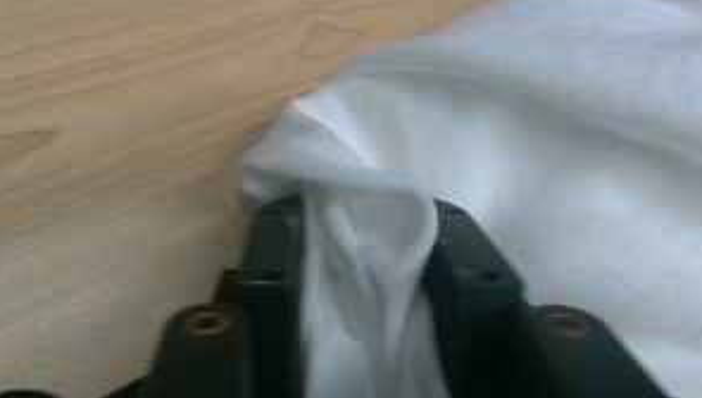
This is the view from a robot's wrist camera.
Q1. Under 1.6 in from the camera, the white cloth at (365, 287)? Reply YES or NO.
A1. NO

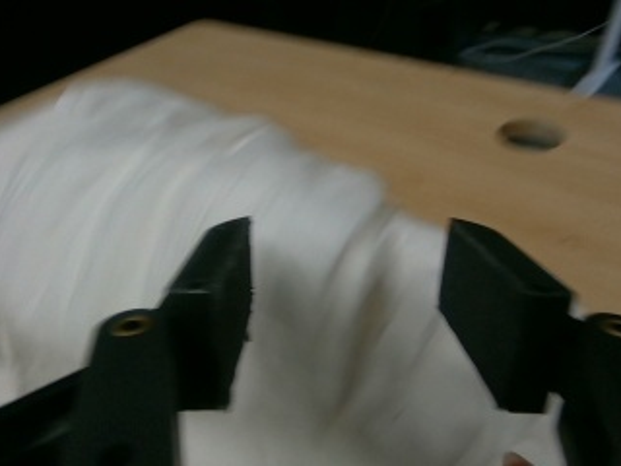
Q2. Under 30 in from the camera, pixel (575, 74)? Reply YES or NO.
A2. NO

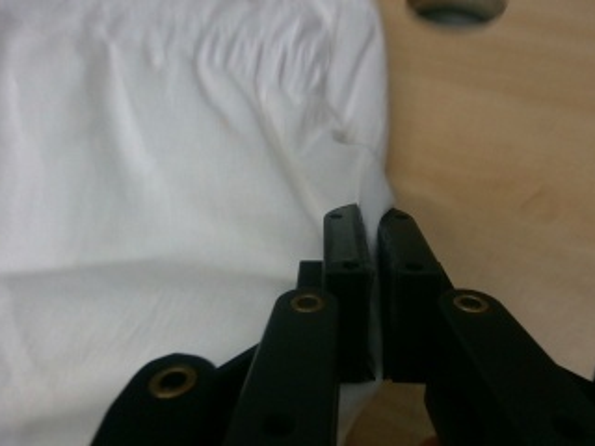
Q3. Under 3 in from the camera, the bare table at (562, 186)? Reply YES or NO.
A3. NO

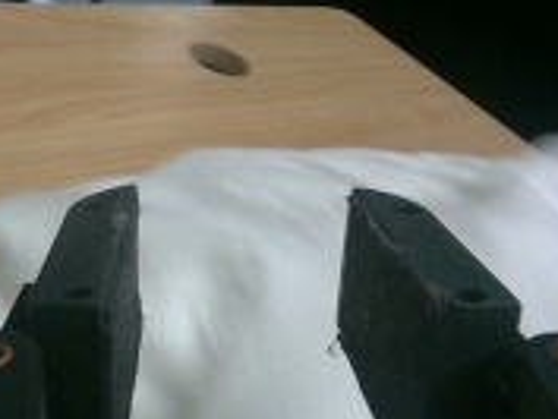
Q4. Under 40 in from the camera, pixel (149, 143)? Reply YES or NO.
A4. YES

